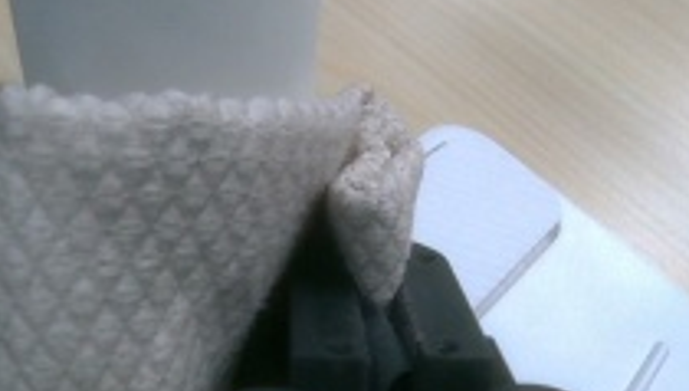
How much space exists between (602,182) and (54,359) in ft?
0.692

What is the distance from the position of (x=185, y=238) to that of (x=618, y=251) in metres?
0.149

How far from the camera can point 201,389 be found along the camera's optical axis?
0.084 metres

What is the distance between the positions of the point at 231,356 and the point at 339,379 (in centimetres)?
1.9

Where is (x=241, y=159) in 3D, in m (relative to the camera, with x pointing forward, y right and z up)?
(0.079, -0.012, 0.004)

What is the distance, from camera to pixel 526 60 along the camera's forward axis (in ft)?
0.948

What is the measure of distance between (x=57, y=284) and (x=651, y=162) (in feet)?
0.783

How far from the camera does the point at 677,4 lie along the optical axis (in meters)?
0.372

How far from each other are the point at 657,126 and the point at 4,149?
0.264m

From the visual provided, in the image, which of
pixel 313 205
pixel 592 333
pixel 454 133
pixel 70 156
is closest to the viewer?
pixel 70 156

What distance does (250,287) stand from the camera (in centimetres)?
8.6

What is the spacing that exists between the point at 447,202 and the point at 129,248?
0.392ft

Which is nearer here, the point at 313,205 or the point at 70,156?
the point at 70,156

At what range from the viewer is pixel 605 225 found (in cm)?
23.2

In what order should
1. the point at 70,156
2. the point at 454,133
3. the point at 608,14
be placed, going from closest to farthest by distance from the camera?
the point at 70,156
the point at 454,133
the point at 608,14

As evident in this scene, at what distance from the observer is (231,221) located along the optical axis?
8.1 cm

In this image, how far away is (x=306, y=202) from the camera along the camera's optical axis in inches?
3.54

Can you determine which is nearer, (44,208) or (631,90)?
(44,208)

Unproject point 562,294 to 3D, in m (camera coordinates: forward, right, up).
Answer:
(0.177, 0.053, -0.024)

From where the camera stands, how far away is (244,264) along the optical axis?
0.276 ft

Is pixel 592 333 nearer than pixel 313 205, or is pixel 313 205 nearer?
pixel 313 205

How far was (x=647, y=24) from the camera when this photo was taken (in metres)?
0.346

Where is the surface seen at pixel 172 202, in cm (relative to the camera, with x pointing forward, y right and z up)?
(7.5, -1.8, -0.1)
